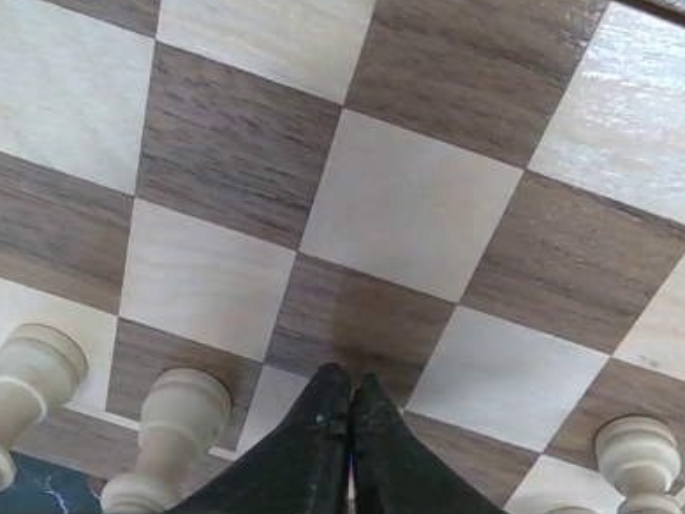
Where along the depth axis is the surface at column 83, row 277, counting from the camera in millimetres? Roughly is fine. Return JSON.

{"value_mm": 150}

Between the surface at column 342, row 171 and the surface at column 233, row 354, what's closest to the camera? Return JSON.

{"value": "surface at column 342, row 171"}

what depth is the surface at column 541, row 115 at
Give it in millimetres. Roughly is fine. Return JSON.

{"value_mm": 116}

How far off is the surface at column 78, row 217 from whoever took this picture in millimetres? Roughly is fine. Return JSON.

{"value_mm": 141}

